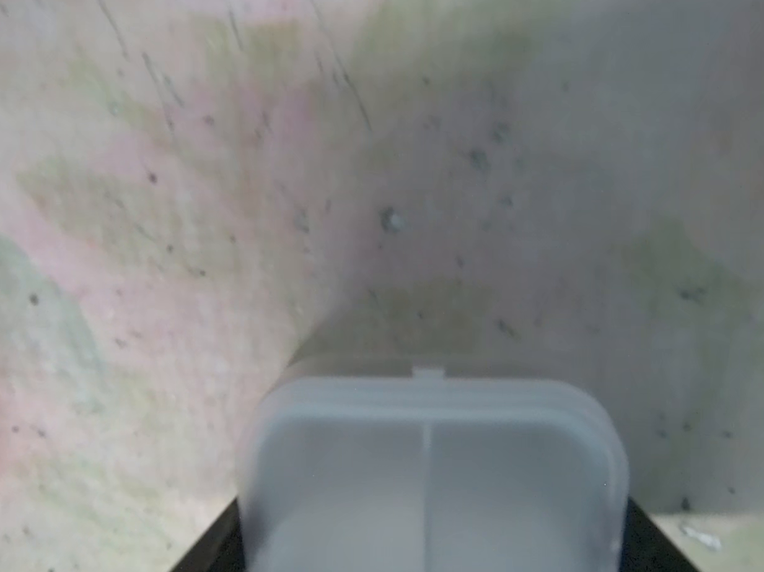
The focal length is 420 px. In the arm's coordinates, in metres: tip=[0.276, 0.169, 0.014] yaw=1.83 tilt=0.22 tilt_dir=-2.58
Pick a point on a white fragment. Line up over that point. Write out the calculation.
White fragment: at (707, 540)
Spot straight below the gripper: (420, 484)
Gap right in the picture ≈ 0.067 m
Gap up in the picture ≈ -0.012 m
Picture right, in the arm's axes = (cos(yaw), sin(yaw)) = (cos(1.83), sin(1.83)) = (-0.256, 0.967)
Picture up, in the arm's axes = (-sin(yaw), cos(yaw)) = (-0.967, -0.256)
Move = gap right × picture right + gap up × picture up = 0.067 × (-0.256, 0.967) + (-0.012) × (-0.967, -0.256) = (-0.006, 0.068) m
Target = tip + move = (0.276, 0.169) + (-0.006, 0.068) = (0.270, 0.237) m
Length of the move = √((-0.006)² + 0.068²) = 0.068 m
Already lined up (within 0.02 m)? 0.068 ≥ 0.02, so no
